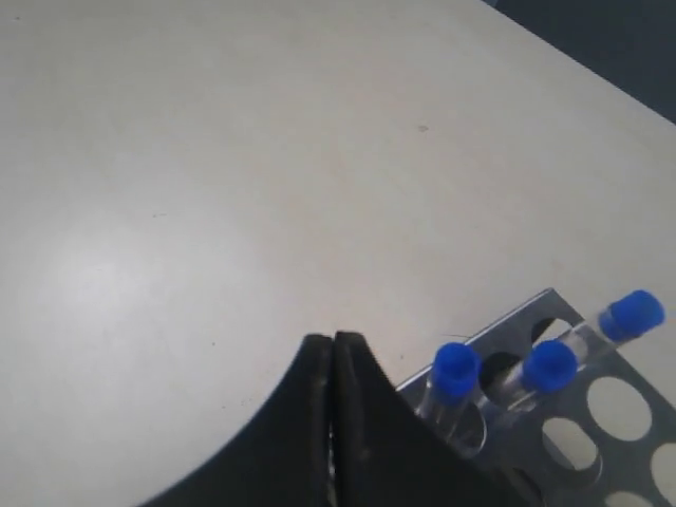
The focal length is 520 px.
How much distance separates the camera from pixel [42, 171] in cm? Reply in plain English.

Roughly 33.2 cm.

Which is at a greater distance from the camera, pixel [455, 299] or pixel [102, 454]? Reply in plain English.

It would be pixel [455, 299].

checking depth order, pixel [319, 90] or pixel [70, 252] nearer the camera? Reply in plain English.

Pixel [70, 252] is nearer the lens.

